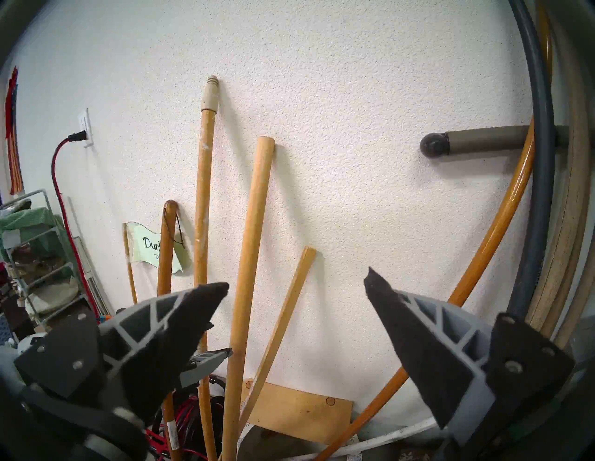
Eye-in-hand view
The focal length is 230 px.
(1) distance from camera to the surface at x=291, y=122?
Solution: 39.2 cm
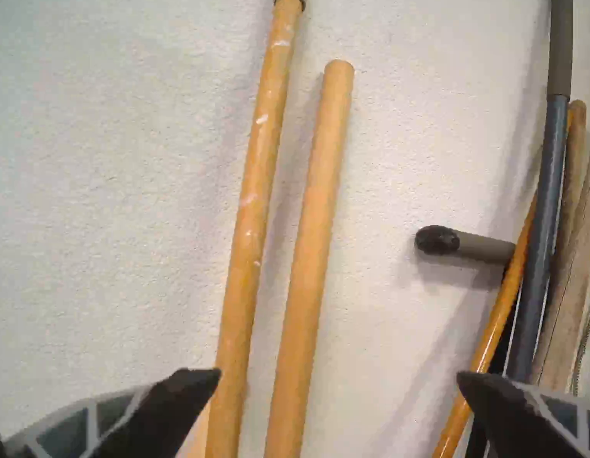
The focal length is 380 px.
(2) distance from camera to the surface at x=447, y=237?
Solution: 41.9 cm
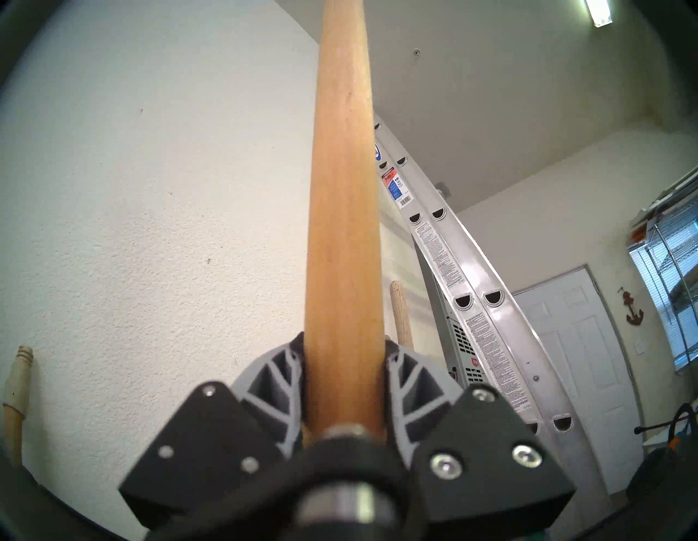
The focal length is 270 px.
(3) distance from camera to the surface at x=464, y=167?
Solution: 252.9 cm
